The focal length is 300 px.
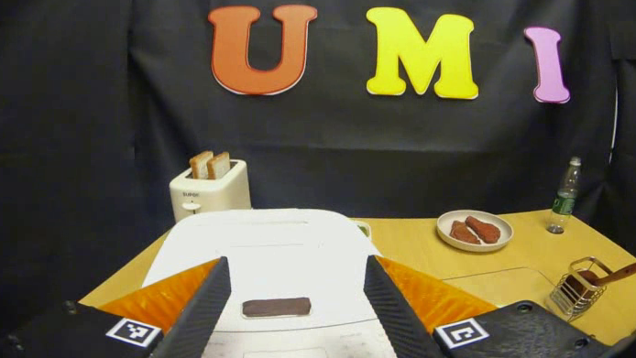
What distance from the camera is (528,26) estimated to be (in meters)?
0.654

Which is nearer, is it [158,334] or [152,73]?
[158,334]

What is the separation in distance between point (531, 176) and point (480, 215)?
1.130 feet

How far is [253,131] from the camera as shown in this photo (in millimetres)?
804

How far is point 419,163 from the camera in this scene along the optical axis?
0.824 m

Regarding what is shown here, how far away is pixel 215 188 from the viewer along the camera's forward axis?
517 mm

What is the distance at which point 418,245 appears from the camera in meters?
0.617

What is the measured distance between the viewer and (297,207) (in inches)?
34.50

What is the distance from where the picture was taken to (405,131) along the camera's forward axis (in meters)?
0.802

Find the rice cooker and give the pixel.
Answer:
[274, 277]

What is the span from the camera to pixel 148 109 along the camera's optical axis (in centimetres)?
75.7

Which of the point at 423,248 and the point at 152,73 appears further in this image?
the point at 152,73

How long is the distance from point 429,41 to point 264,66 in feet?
1.622

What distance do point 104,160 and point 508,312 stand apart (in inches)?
35.23

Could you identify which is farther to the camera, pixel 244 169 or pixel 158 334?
pixel 244 169

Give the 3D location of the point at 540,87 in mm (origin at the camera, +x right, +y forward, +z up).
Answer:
(740, 710, 302)

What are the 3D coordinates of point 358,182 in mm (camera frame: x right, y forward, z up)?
(119, 850, -14)

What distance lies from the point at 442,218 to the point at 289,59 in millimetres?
637
